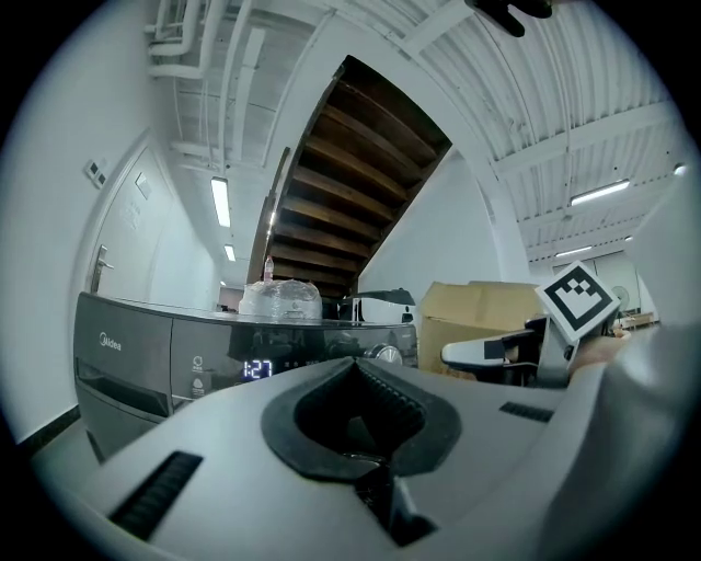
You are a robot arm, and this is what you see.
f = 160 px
Q1. Find the depth of the spot at (446, 258).
A1. 140 centimetres

Q2. In terms of depth, which comes first from the camera: the spot at (300, 283) or the spot at (200, 248)?
A2. the spot at (300, 283)

Q3. Give the depth of the spot at (269, 135) relative to the camera.
A3. 112 centimetres

Q4. Say which is more distant from the camera: the spot at (452, 298) or the spot at (459, 232).
A4. the spot at (459, 232)

